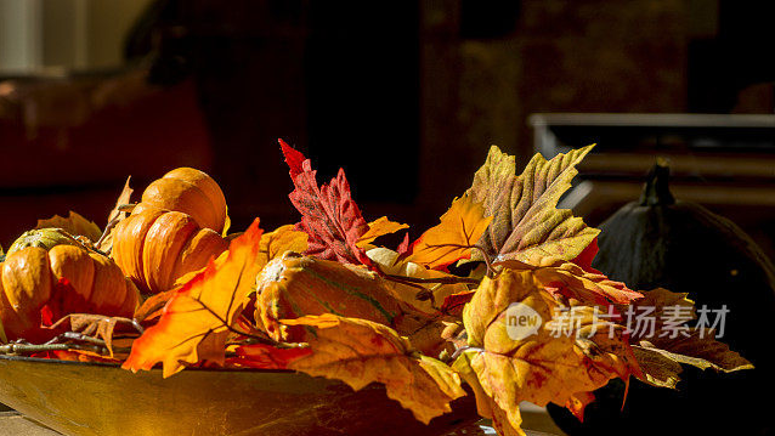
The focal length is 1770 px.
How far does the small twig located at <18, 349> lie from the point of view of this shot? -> Estimated at 87.2 cm.
